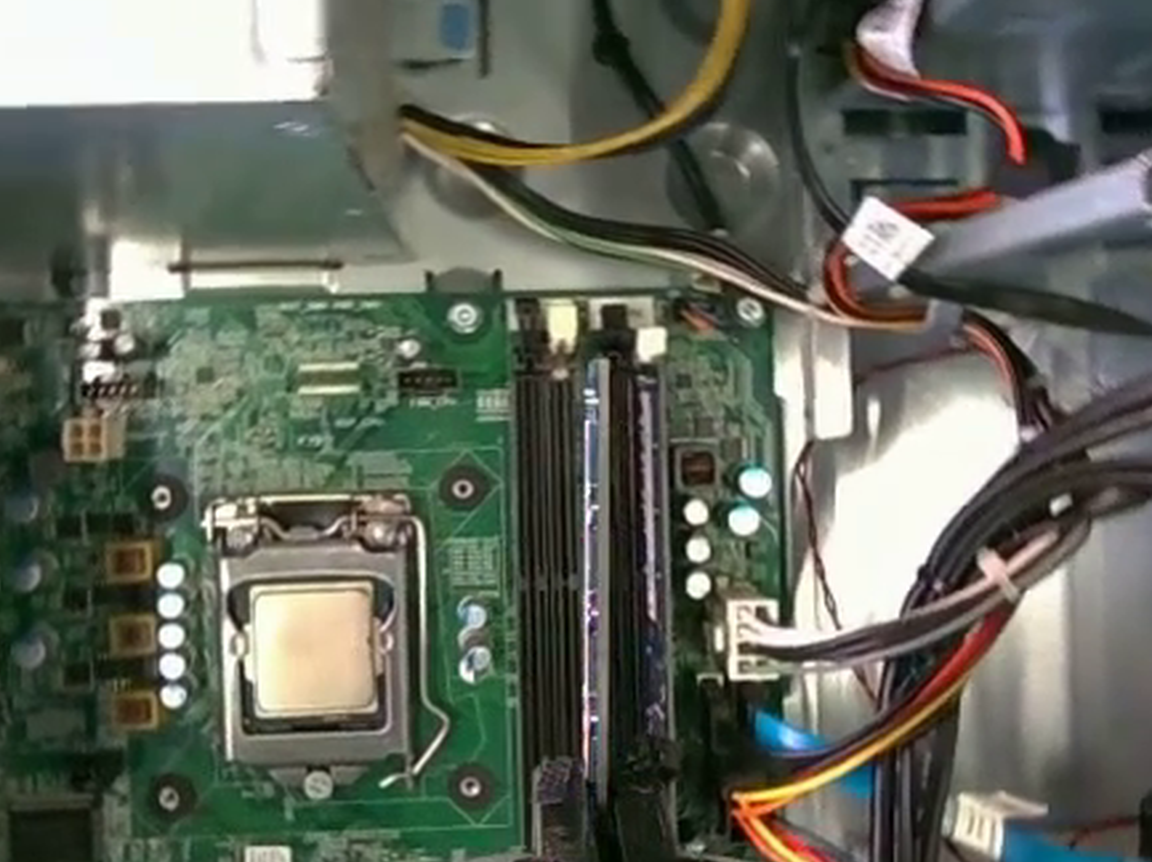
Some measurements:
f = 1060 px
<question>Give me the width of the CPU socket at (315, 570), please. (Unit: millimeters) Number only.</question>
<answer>45</answer>
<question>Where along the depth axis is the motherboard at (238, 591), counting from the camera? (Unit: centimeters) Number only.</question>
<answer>25.8</answer>
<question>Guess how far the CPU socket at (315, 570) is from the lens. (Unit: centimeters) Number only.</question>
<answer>25.9</answer>
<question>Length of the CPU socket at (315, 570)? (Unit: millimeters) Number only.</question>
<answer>66</answer>
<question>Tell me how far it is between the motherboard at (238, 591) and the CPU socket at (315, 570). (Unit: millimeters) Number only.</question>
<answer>20</answer>
